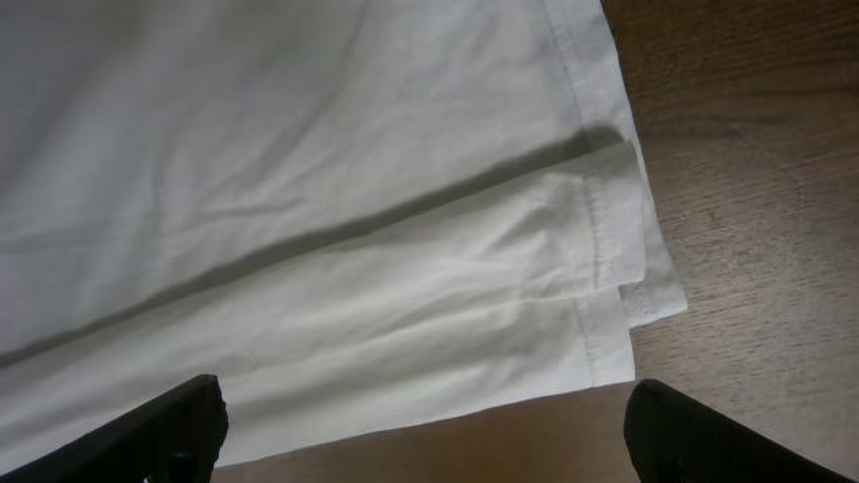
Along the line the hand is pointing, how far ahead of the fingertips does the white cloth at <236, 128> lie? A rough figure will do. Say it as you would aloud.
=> Five inches.
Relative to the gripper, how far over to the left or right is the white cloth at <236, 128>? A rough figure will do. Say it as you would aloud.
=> Left by three inches.
